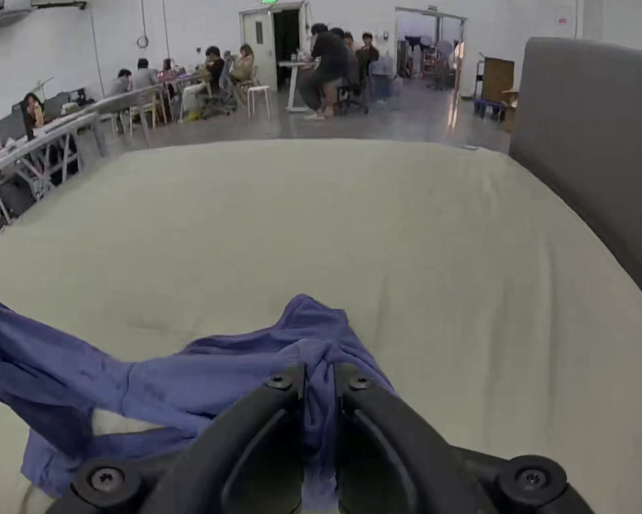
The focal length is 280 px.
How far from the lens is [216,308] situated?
408mm

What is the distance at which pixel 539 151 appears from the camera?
766 millimetres

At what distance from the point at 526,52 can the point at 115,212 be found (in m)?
1.516

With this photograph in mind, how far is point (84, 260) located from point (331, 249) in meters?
0.551

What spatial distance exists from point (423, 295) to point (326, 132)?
297.7cm

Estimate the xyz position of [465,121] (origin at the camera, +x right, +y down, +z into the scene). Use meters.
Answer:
(2.310, -2.117, 3.811)

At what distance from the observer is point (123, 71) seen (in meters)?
3.502

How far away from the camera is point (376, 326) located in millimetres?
379

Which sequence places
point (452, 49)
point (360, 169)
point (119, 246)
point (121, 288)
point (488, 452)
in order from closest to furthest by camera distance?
point (488, 452), point (121, 288), point (119, 246), point (360, 169), point (452, 49)

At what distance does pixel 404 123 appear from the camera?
3454mm

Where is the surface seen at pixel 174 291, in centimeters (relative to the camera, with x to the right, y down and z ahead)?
(-24.3, 6.0, 43.2)

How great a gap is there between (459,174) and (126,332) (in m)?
0.914

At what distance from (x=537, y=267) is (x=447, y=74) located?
705.3 centimetres

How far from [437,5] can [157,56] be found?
6778 mm

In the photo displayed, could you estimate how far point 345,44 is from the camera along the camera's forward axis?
2952 mm

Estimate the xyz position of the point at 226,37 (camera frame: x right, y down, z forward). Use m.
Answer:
(-2.171, -4.992, 4.969)

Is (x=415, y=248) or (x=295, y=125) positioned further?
(x=295, y=125)

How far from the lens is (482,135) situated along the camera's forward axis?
127.56 inches

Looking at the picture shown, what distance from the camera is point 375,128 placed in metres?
3.175

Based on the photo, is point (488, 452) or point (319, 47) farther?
point (319, 47)

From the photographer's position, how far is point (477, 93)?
4371mm

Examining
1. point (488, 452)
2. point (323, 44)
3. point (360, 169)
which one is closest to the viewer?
point (488, 452)

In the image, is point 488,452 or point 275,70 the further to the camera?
point 275,70
